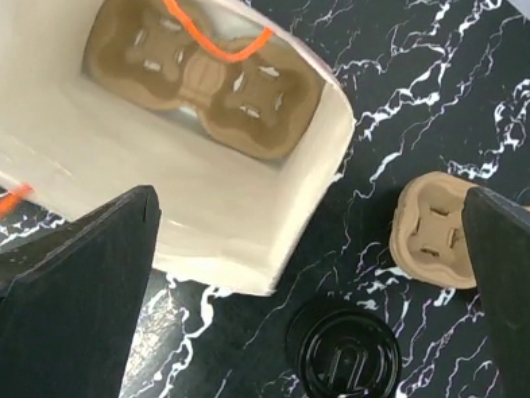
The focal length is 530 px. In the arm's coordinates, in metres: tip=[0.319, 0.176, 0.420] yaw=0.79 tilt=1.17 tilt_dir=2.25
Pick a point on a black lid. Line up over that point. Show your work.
Black lid: at (341, 348)
Going straight down, the gripper lands at: (218, 261)
Error right in the picture ≈ 0.104 m
Error up in the picture ≈ -0.078 m
Picture right, in the arm's axes = (cos(yaw), sin(yaw)) = (cos(0.79), sin(0.79)) = (0.704, 0.710)
Picture up, in the arm's axes = (-sin(yaw), cos(yaw)) = (-0.710, 0.704)
Move = error right × picture right + error up × picture up = 0.104 × (0.704, 0.710) + (-0.078) × (-0.710, 0.704) = (0.129, 0.019) m
Goal = tip + move = (0.319, 0.176) + (0.129, 0.019) = (0.448, 0.195) m
Length of the move = √(0.129² + 0.019²) = 0.130 m
Already lined up (within 0.02 m)? 0.130 ≥ 0.02, so no
